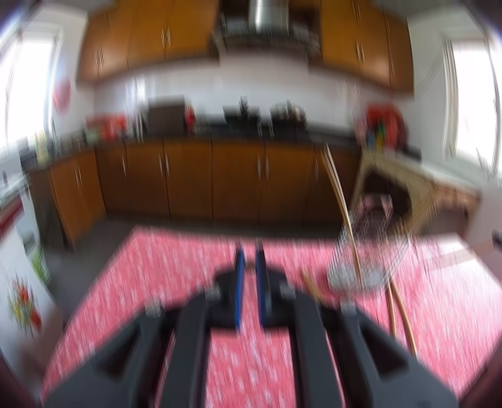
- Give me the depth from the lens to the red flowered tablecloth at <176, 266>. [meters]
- approx. 0.4 m
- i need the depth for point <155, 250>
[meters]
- approx. 0.4 m
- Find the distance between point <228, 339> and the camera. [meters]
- approx. 0.2 m
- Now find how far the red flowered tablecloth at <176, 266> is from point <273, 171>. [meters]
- approx. 1.2 m
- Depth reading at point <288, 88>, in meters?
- approx. 1.6 m
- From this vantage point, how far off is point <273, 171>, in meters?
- approx. 1.4 m
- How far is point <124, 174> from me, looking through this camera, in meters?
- approx. 1.4 m
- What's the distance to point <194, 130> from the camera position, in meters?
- approx. 1.5 m
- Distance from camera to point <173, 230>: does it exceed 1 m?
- yes
